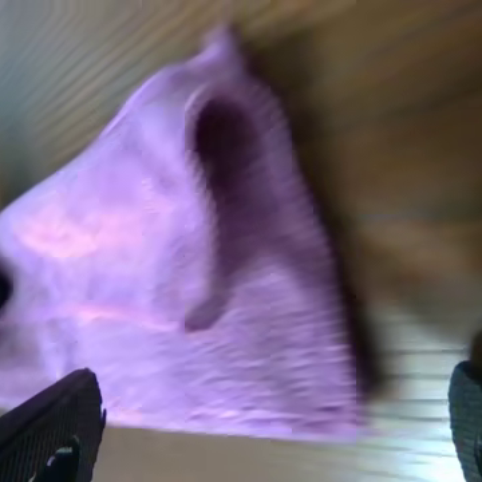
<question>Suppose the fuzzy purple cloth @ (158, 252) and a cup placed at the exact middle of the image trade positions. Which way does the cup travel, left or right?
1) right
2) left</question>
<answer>2</answer>
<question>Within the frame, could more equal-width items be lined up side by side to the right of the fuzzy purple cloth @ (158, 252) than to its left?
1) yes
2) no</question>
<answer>1</answer>
